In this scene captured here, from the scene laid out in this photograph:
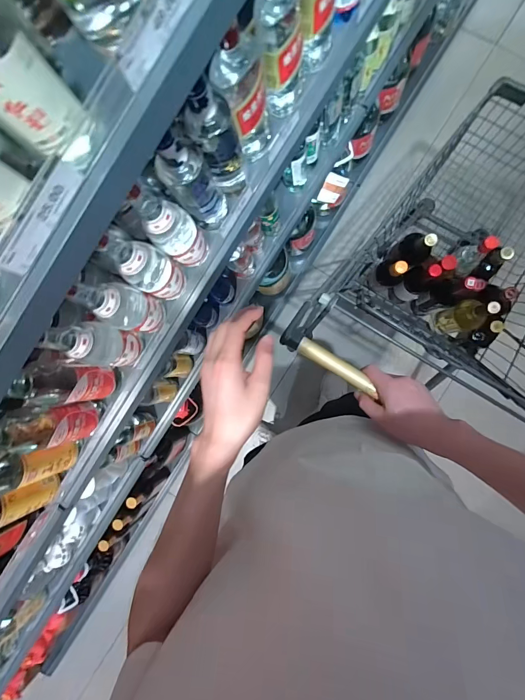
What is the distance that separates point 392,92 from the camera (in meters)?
1.142

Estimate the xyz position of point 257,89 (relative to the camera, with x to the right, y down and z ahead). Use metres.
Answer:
(-0.008, -0.390, 0.509)

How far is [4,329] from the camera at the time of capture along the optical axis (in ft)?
1.042

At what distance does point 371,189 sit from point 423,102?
1.224 feet

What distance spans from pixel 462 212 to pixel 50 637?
6.538 feet

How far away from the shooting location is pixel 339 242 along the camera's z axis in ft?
4.722

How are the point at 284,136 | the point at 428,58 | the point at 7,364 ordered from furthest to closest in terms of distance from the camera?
1. the point at 428,58
2. the point at 284,136
3. the point at 7,364

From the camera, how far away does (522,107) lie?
0.782 meters

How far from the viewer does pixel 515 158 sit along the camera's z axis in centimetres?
89.8

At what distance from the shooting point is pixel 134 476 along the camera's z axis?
3.346 feet

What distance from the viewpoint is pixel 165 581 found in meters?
0.371

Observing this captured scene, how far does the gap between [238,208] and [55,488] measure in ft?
2.026

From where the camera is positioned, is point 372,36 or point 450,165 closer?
point 372,36

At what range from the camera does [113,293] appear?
1.665ft

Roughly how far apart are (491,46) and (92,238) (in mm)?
1777

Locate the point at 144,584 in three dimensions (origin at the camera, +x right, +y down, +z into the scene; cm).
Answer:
(-13.1, 25.9, 37.6)

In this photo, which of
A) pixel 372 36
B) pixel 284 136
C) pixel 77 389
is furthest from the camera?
pixel 372 36

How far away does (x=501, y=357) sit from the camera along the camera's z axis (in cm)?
83.8

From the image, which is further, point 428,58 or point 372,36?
point 428,58

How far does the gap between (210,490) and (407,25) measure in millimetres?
1236

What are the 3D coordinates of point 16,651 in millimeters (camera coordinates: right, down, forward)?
(-706, 864, 976)

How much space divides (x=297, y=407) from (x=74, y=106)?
1264mm

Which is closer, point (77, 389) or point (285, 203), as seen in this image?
point (77, 389)
